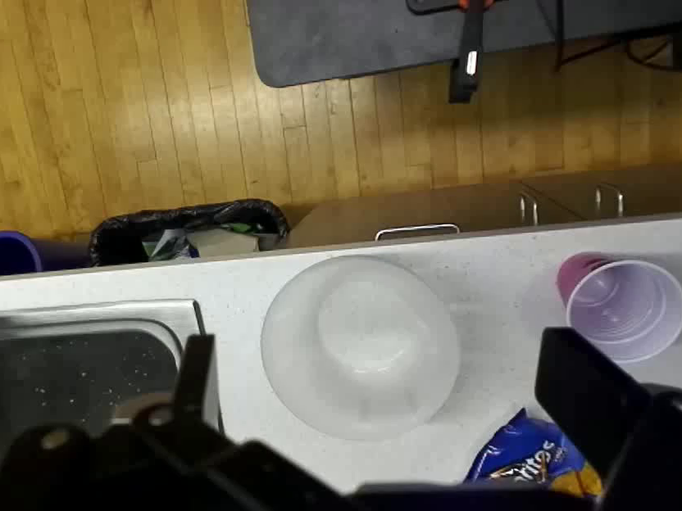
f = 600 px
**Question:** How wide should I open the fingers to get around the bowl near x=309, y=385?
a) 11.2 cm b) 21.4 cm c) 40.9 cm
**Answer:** b

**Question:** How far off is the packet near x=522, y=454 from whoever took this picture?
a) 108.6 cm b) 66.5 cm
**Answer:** b

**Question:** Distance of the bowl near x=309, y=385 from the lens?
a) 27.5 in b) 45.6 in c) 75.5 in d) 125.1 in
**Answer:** a

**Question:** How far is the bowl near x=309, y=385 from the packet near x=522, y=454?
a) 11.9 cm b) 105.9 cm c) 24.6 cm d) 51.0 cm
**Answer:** c

